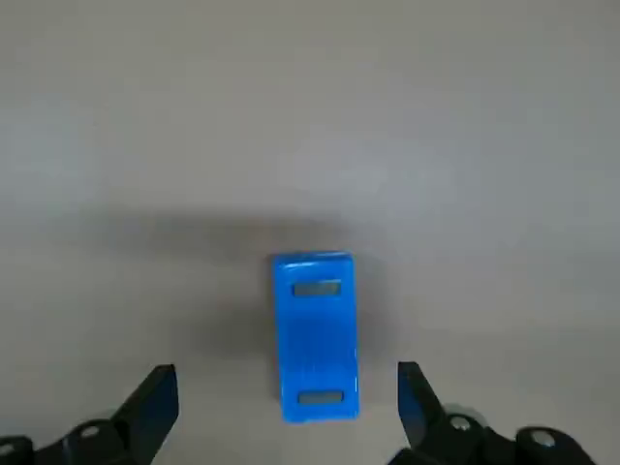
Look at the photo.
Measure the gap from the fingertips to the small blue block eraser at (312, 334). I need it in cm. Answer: 8.7 cm
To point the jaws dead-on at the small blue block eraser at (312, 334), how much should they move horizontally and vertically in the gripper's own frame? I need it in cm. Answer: right by 0.9 cm; down by 2.0 cm
